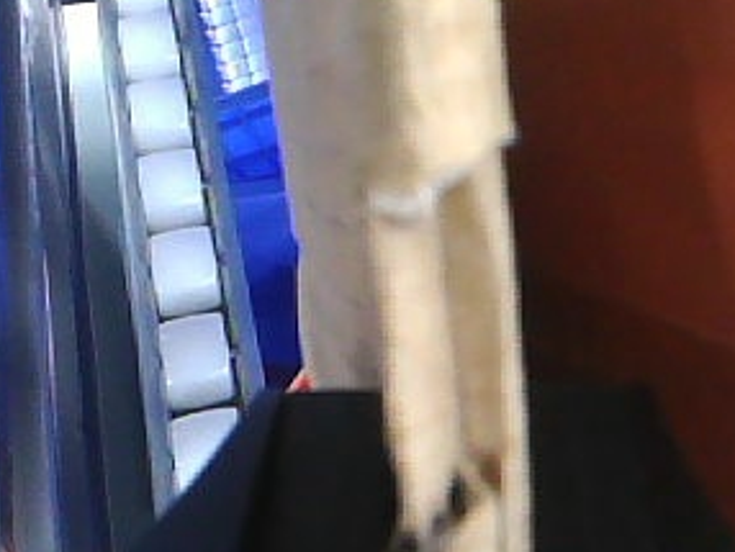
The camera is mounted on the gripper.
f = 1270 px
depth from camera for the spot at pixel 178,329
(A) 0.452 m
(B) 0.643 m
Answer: (A)
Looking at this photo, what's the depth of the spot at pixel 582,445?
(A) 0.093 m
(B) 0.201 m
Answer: (A)
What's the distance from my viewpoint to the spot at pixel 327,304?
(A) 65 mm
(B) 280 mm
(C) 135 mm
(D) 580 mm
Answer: (C)
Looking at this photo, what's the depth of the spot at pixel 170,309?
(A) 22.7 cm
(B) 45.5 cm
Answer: (B)
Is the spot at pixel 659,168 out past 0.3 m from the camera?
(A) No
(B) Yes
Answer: (A)
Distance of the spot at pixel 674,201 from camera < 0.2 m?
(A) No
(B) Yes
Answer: (B)
